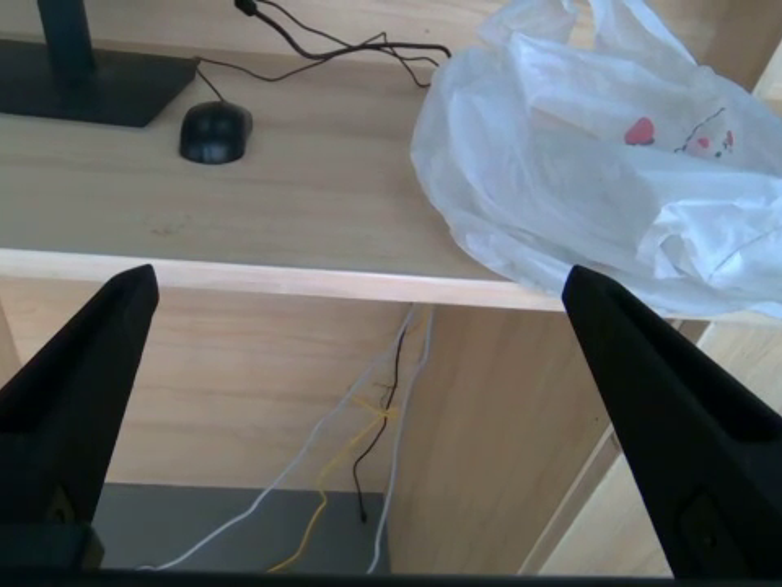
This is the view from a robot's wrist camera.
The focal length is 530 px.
> How far into the scene is the mouse located at (219, 121), counting from the camera?
About 398 mm
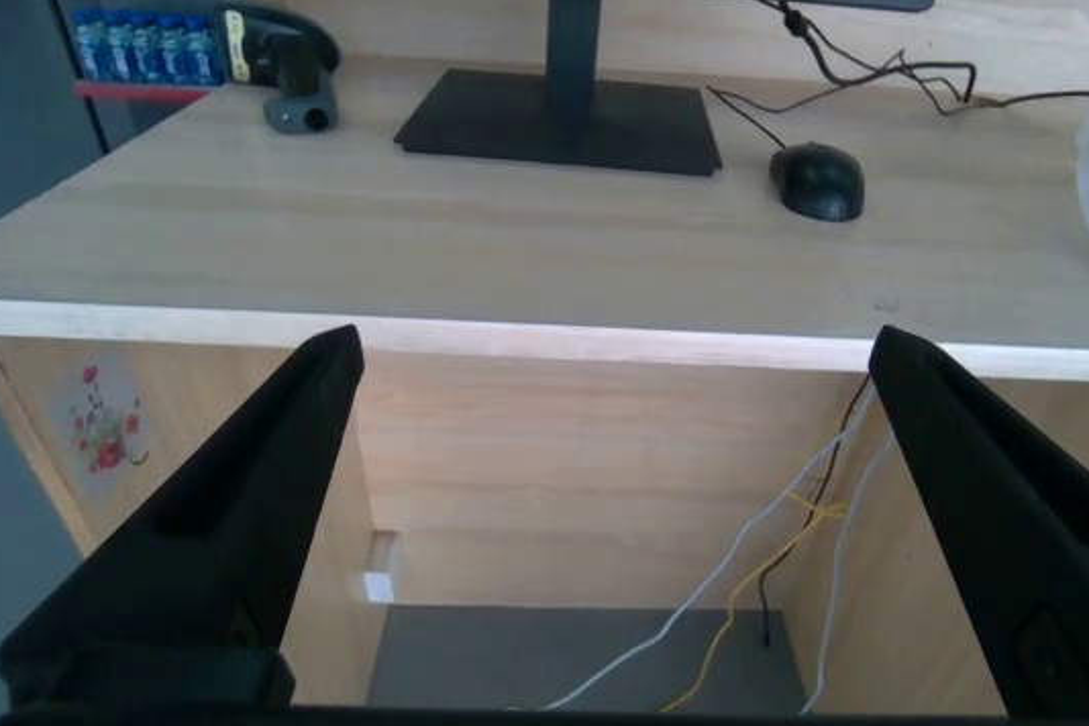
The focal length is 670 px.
> How far into the scene is the mouse located at (814, 170), counting from the camera?
About 412 mm
